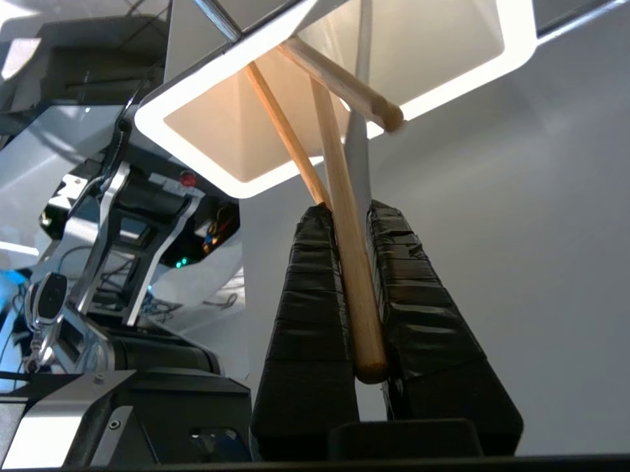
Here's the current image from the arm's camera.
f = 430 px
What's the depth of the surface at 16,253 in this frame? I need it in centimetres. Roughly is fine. 83 cm.
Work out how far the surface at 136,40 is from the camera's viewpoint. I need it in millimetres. 756 mm.
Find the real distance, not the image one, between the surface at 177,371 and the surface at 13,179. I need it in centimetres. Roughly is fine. 42 cm.
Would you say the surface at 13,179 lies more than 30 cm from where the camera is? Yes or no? Yes.
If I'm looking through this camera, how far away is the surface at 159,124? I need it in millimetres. 185 mm.
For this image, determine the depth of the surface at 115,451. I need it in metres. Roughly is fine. 0.45 m.
